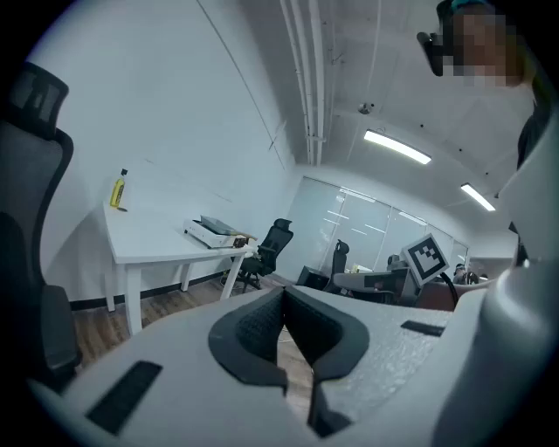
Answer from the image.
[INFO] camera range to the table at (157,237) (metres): 0.44
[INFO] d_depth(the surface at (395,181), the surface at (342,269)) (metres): 0.97
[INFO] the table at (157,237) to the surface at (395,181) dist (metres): 4.19
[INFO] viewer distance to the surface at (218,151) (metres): 1.08
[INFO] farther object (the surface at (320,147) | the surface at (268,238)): surface at (320,147)
